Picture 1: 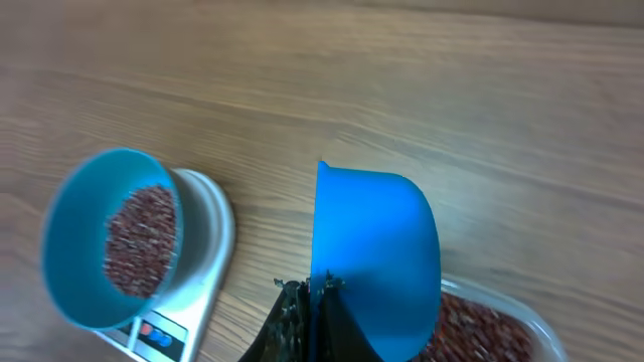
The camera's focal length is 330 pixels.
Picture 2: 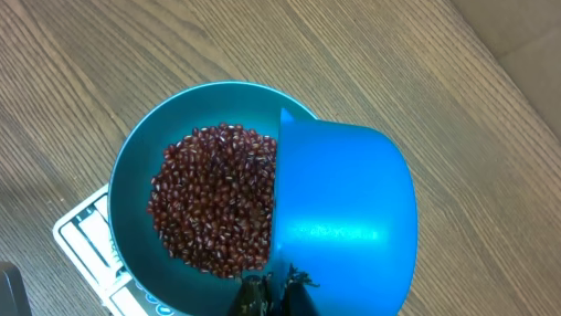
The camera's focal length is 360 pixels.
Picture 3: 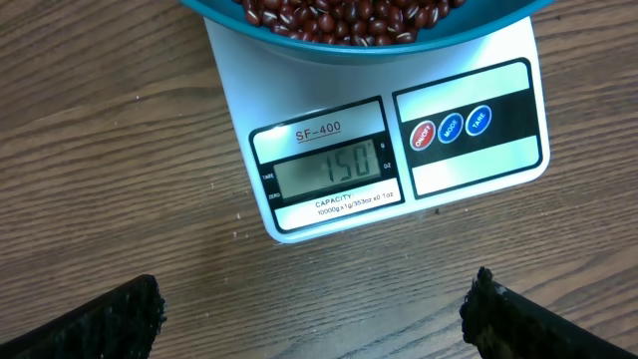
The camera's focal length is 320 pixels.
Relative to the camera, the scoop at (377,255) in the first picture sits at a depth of 3.9 in.
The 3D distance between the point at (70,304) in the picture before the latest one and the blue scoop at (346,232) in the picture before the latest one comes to 12.6 in.
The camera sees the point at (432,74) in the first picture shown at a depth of 14.0 in.
